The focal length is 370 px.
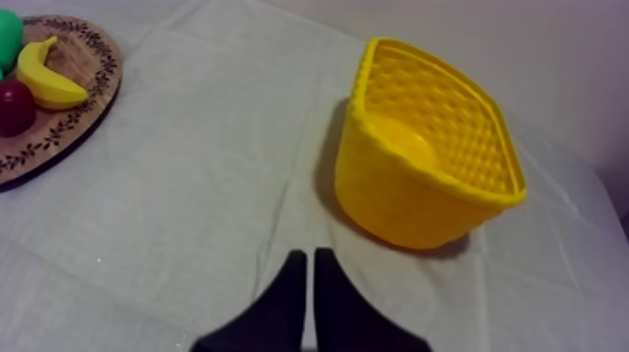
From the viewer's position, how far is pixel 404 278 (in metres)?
0.314

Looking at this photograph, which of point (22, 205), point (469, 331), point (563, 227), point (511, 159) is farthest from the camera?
point (563, 227)

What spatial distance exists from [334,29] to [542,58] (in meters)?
0.391

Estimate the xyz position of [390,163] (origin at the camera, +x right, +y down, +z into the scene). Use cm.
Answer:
(4.7, -1.0, 25.6)

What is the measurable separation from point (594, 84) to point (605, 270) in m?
0.370

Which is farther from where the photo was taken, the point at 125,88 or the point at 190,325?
the point at 125,88

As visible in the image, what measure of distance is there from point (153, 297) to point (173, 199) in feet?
0.286

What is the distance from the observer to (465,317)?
0.308 m

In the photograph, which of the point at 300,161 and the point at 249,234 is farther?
the point at 300,161

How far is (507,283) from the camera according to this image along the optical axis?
1.168ft

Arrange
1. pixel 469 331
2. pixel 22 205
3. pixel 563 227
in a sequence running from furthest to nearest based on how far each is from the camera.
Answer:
pixel 563 227
pixel 469 331
pixel 22 205

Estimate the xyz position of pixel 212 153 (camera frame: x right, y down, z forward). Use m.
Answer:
(-0.104, -0.023, 0.329)

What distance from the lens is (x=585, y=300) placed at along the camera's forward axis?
1.268 feet

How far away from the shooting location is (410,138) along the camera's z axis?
45.1cm

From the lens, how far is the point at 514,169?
319 mm

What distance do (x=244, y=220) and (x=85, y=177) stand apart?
0.145 meters

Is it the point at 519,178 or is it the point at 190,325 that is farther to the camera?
the point at 519,178

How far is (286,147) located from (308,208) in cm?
7.5

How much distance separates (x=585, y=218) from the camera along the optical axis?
20.58 inches

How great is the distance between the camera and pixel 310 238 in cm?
30.8

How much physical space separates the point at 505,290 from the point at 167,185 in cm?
35.6

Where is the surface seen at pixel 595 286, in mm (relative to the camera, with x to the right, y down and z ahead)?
(404, 164, 413)

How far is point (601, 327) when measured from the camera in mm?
363
